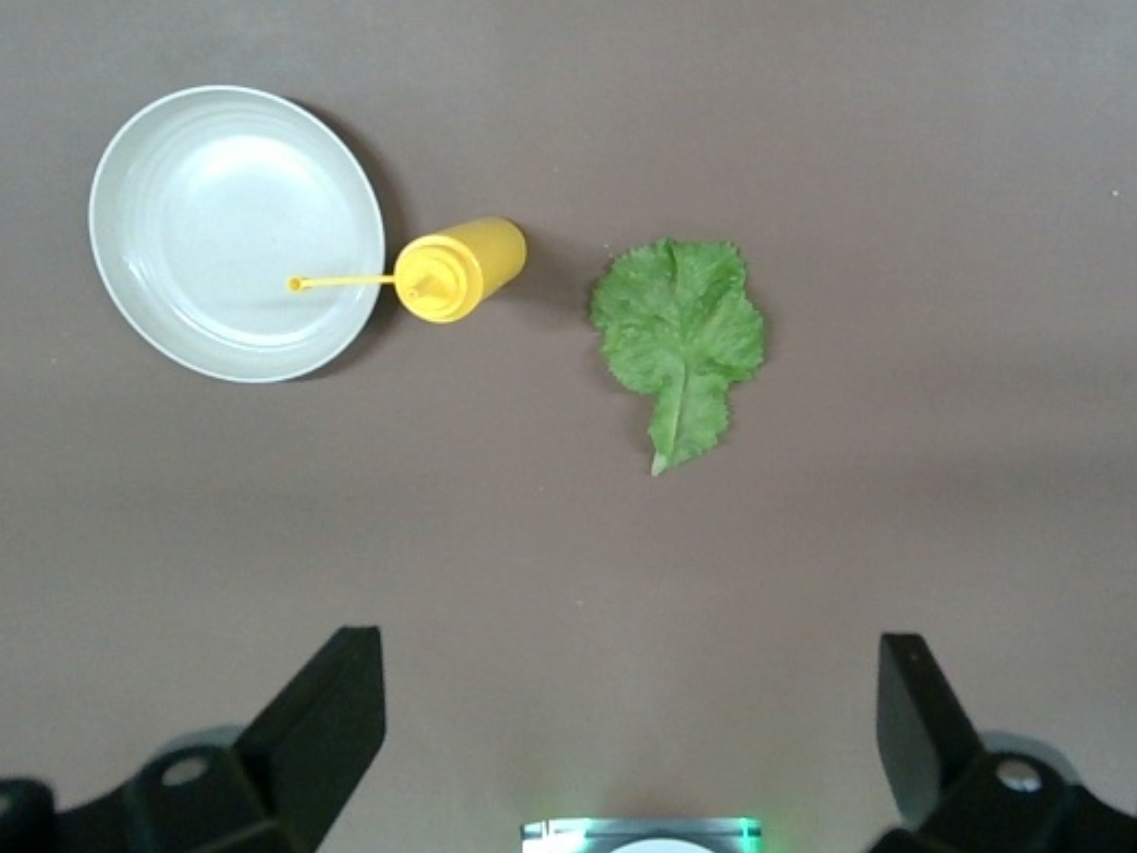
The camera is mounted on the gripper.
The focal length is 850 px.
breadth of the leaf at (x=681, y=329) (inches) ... 4.3
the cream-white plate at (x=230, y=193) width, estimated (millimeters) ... 199
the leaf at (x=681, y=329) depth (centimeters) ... 58.3
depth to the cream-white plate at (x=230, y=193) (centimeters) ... 57.4
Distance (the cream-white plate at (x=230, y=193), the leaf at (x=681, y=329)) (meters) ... 0.321
